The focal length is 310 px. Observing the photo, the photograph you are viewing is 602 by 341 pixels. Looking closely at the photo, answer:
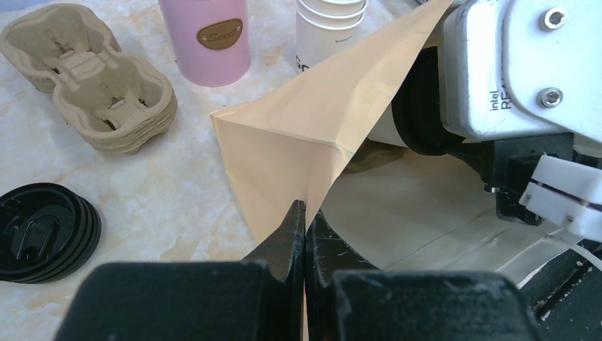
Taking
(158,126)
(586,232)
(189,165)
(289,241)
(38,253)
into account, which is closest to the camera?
(586,232)

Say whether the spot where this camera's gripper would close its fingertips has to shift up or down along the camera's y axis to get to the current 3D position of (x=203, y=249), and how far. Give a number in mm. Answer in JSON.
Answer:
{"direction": "down", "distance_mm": 68}

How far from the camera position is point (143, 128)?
324 millimetres

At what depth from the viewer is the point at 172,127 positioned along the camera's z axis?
39.9 cm

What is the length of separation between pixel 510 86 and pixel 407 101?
0.518 ft

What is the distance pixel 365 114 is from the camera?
125mm

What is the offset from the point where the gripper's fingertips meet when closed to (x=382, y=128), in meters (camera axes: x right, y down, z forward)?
(0.066, -0.056, 0.117)

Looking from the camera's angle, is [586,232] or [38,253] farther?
[38,253]

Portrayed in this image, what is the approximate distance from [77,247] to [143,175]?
0.351 feet

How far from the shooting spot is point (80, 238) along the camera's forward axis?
0.931 feet

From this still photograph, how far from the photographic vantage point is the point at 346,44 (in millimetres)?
394

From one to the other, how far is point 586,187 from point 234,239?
12.57 inches

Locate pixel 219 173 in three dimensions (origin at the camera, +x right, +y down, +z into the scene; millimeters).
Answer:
(-106, 4, 378)

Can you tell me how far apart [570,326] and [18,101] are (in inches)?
28.30

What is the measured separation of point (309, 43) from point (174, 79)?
199 millimetres

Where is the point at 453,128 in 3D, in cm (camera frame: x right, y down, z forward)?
(5.0, -1.4, 10.3)

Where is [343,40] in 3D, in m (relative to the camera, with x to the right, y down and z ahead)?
(0.046, -0.163, 0.382)

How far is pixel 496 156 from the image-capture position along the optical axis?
0.091 m

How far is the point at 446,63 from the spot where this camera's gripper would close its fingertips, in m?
0.086

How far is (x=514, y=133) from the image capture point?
87 millimetres

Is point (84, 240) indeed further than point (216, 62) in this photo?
No

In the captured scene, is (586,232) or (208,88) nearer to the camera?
(586,232)

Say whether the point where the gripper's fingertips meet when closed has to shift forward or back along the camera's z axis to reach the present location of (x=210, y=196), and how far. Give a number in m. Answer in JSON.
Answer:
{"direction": "forward", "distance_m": 0.215}

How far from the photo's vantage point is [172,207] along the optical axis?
353 mm

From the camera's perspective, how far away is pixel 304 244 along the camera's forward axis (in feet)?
0.324

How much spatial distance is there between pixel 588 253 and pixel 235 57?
0.524m

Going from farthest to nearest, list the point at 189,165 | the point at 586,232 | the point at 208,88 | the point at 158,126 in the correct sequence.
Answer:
the point at 208,88 → the point at 189,165 → the point at 158,126 → the point at 586,232
